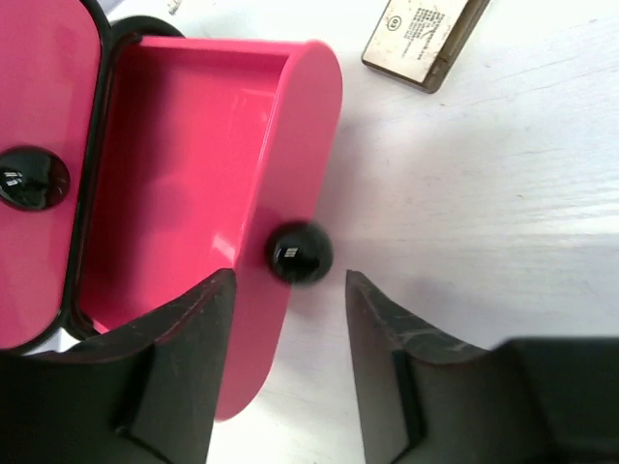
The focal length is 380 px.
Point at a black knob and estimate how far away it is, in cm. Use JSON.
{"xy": [28, 176], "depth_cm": 16.8}
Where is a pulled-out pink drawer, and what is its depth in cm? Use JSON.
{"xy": [194, 145], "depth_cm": 22.5}
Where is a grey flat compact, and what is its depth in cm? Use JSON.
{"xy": [426, 38], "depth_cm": 20.5}
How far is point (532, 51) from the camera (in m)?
0.18
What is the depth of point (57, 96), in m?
0.18
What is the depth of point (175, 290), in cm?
22.9
